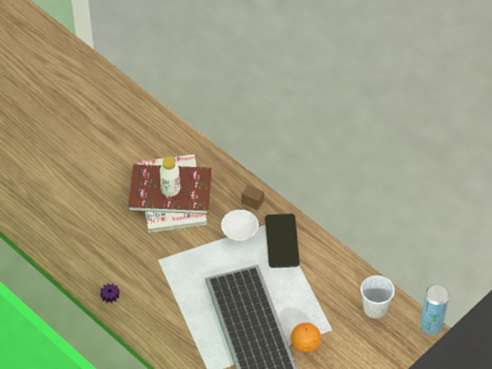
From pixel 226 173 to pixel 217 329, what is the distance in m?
0.448

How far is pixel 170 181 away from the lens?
3667 millimetres

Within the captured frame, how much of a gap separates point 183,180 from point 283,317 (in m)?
0.441

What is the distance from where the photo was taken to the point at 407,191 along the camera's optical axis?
4.944m

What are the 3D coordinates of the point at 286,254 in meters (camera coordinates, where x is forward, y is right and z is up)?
(3.638, 0.095, -0.163)

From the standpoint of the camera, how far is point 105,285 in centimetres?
357.1

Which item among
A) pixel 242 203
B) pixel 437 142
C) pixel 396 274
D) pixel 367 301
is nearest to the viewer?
pixel 367 301

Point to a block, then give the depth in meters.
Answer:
[252,197], 3.700 meters

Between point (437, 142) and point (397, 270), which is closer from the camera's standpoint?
point (397, 270)

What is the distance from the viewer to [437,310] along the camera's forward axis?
3.427m

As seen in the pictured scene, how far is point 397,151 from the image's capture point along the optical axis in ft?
16.535

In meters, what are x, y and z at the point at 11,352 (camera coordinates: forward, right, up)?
(3.507, -0.532, -0.381)

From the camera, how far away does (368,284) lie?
3.525 m

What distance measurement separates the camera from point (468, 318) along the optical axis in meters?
2.931

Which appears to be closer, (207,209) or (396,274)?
(207,209)

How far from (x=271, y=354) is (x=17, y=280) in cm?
148.1

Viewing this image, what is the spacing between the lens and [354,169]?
16.390ft

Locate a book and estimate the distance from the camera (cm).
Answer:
(181, 202), 370.2 cm

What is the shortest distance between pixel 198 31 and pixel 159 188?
1.719 meters
